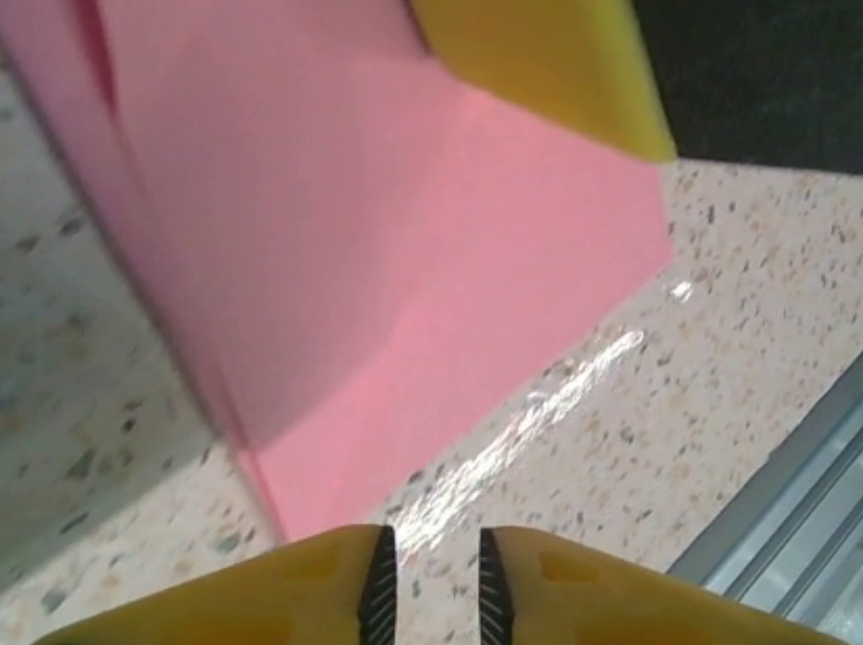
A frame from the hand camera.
[request] How far past the fingertips, in the pointing direction, is the pink sheet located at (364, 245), in centimeters? Number only.
[reply] 3.8
[request] lateral offset of the pink sheet from the gripper fingers, in centimeters? Number only. Use signs: + is right.
[reply] -1.1
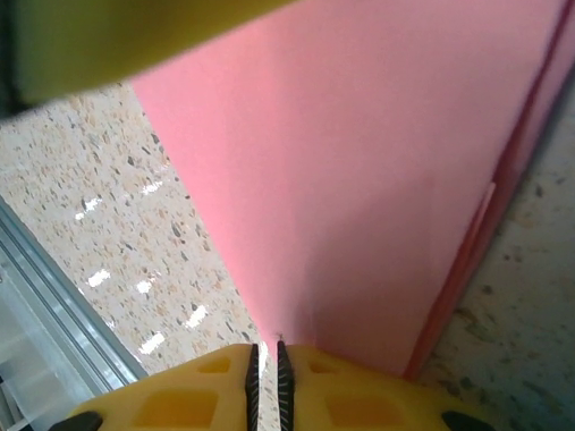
[request] lateral offset of the pink sheet located at (335, 134) from the gripper fingers, in centimeters? Number only. Count right as positive.
[reply] 1.0
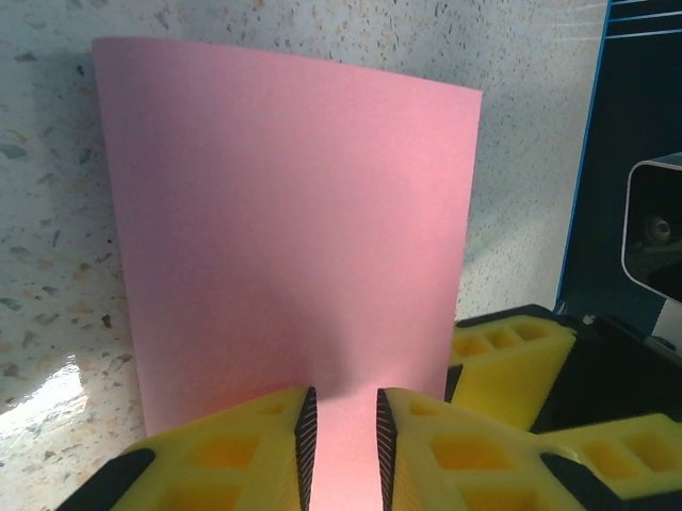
[request] lateral offset of the pink paper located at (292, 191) from the gripper fingers, in centimeters? Number only. Positive means right.
[reply] -1.1
